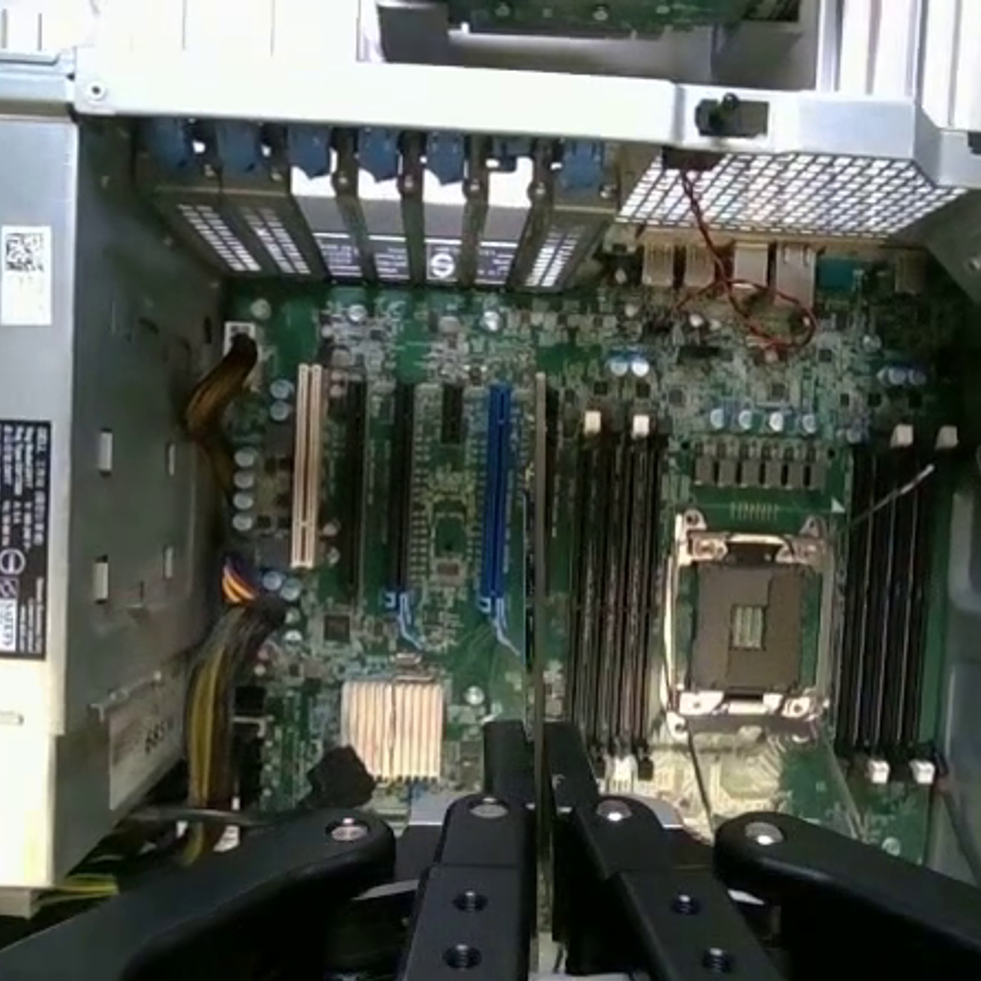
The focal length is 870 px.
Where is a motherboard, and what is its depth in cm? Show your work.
Location: (603, 500)
Opposite edges: (227, 518), (935, 558)
Size in pixels = sqrt((935 - 227)^2 + (558 - 518)^2) = 709 px
Real size: about 31.4 cm
Distance from the camera = focal length * real size / size in pixels = 870 * 31.4 / 709 = 38.5 cm
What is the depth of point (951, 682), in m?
0.385
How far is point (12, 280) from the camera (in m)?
0.226
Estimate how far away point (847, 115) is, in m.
0.229
